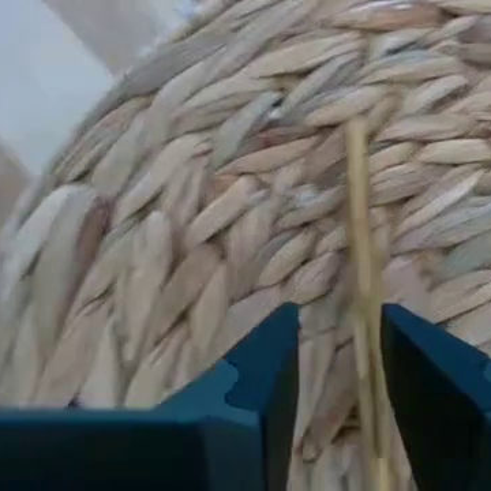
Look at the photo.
Horizontally, the thin golden utensil handle is offset from the gripper to the right.
The range from the camera to the thin golden utensil handle is 13.2 centimeters.
From the wrist cam's viewpoint, getting the tool on the thin golden utensil handle means going down.
